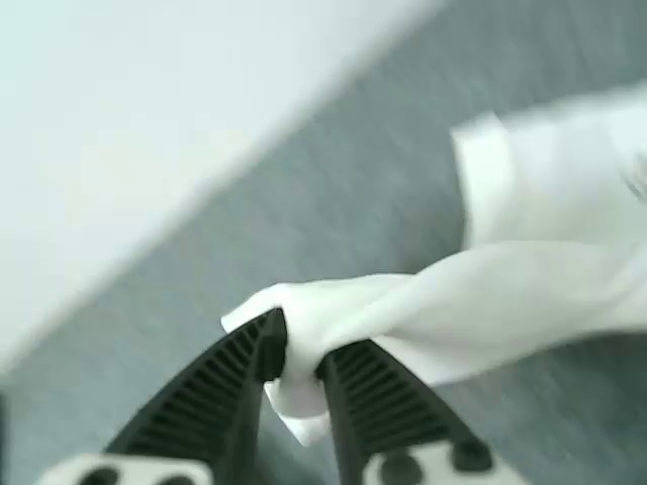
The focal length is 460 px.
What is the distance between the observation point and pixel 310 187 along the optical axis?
45.7 centimetres

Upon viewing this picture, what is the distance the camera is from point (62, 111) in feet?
1.259

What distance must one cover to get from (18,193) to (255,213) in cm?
21.9

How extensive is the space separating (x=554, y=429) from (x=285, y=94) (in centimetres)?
36.4

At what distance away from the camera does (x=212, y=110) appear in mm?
438

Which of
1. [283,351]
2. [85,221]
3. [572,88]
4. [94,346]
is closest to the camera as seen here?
[283,351]

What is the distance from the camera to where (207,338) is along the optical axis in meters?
0.448

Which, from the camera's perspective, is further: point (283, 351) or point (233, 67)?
point (233, 67)

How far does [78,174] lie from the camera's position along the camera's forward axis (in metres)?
0.433

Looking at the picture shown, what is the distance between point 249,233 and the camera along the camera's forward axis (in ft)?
1.559

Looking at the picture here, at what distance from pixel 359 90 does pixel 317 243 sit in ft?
0.550

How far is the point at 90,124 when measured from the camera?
0.401m

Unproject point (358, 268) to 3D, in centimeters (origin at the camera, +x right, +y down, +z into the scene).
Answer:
(3.2, 2.1, 39.4)

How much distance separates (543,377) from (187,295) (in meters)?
0.345

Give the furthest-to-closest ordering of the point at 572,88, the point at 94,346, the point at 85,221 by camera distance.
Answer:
the point at 94,346
the point at 85,221
the point at 572,88

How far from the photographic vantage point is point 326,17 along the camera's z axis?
1.353ft

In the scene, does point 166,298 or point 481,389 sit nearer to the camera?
point 481,389

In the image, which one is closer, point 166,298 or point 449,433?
point 449,433

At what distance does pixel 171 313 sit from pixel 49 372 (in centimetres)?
19.5

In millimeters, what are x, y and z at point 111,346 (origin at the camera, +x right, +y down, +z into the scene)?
(-235, 114, 514)

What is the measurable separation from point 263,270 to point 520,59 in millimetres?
296

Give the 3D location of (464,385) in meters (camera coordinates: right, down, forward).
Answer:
(0.099, 0.098, 0.316)

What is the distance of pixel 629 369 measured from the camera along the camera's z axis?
0.274 m
